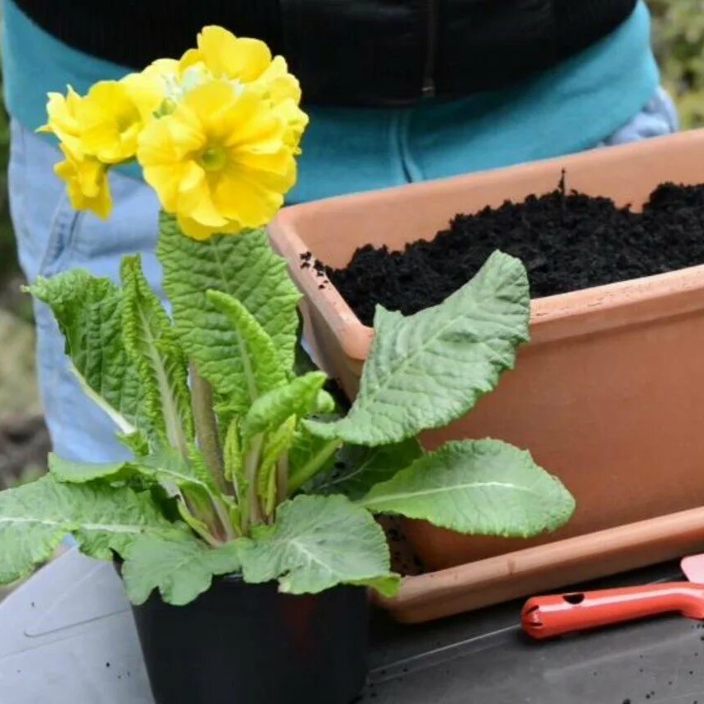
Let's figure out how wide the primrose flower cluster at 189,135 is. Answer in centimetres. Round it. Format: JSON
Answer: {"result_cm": 12}
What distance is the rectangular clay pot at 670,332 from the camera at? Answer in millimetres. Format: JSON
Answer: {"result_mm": 1177}
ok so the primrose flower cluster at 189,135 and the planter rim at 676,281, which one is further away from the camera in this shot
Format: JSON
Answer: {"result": "planter rim"}
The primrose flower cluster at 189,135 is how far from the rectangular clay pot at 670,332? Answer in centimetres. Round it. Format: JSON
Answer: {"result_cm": 29}
